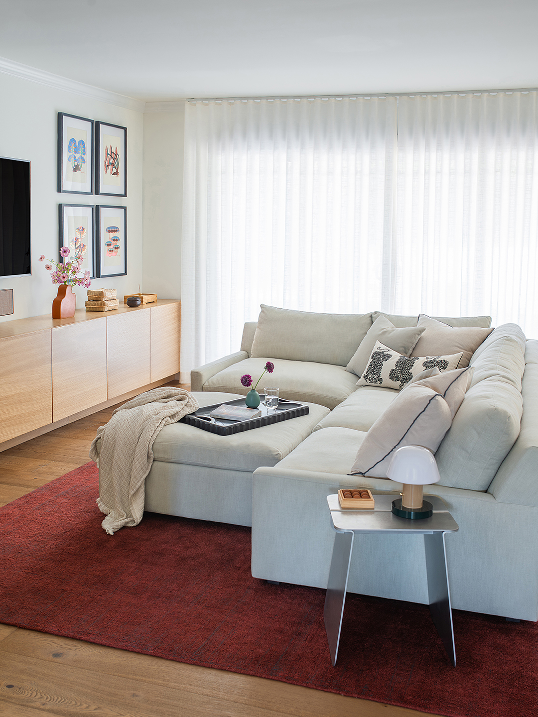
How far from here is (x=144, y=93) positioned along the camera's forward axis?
5.53 metres

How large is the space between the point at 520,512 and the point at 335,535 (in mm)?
639

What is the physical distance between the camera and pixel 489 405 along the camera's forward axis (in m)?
2.23

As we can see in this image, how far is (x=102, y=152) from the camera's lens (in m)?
5.51

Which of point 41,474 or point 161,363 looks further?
point 161,363

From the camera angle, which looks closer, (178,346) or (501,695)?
(501,695)

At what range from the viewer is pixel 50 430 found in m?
4.58

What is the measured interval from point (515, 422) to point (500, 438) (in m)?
0.09

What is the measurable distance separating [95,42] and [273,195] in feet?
7.13

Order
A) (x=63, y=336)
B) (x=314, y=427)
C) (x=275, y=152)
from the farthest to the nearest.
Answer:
(x=275, y=152) → (x=63, y=336) → (x=314, y=427)

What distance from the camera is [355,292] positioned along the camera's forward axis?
559 cm

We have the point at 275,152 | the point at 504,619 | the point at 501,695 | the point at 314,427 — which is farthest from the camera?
the point at 275,152

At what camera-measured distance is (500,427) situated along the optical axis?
86.2 inches

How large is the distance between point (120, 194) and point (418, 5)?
335 cm

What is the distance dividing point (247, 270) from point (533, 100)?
2.67 m

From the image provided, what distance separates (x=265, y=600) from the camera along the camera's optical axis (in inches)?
96.2

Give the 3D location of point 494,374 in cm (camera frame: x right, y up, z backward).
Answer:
(97, -7, -279)

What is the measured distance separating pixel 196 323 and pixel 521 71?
3318mm

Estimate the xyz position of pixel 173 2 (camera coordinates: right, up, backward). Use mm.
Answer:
(-468, 1741, -3180)

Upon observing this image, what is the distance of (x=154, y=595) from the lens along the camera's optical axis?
8.06 ft

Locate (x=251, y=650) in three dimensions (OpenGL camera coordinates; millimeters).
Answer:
(-58, -956, -2135)

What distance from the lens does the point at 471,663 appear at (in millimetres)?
2078

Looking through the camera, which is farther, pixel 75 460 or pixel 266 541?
pixel 75 460
